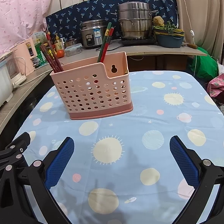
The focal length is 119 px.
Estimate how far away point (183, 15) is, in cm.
80.8
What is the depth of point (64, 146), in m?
0.092
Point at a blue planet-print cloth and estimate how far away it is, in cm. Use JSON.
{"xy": [159, 121], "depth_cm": 27.6}
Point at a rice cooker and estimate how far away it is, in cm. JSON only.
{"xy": [92, 34], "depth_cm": 83.6}
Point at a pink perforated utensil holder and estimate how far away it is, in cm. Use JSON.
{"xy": [92, 89], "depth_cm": 26.5}
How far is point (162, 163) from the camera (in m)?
0.194
